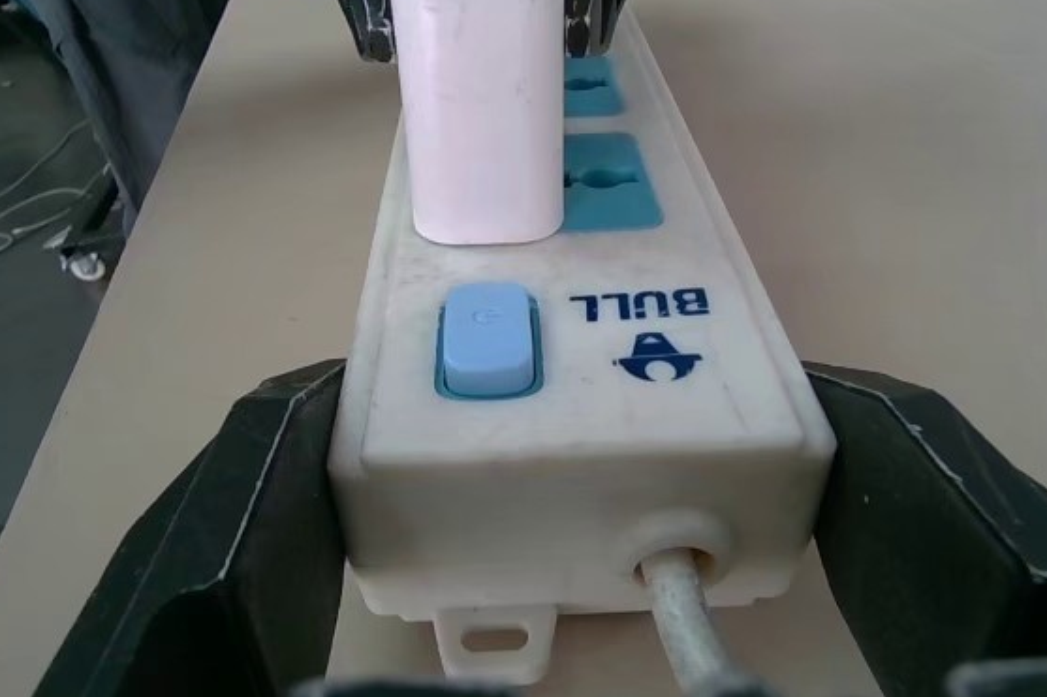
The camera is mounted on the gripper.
[request] Would a rightward swipe starting at the power strip located at [662, 425], as seen by the camera, head toward the switch located at [487, 337]?
[reply] no
[request] Would pushing the power strip located at [662, 425] to the right, as seen from the camera, move it toward the switch located at [487, 337]?
[reply] no
